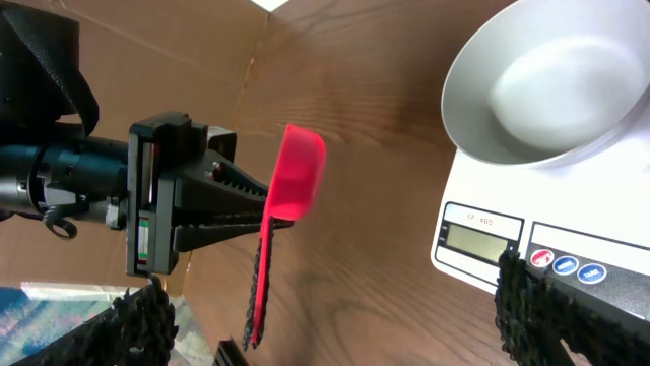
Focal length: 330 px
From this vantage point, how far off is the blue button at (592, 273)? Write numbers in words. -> Twenty-one centimetres.
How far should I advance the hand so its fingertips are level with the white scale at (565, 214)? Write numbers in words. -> Twelve centimetres.
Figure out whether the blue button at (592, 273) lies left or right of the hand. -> Right.
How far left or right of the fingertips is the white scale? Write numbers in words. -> Sixteen centimetres to the right.
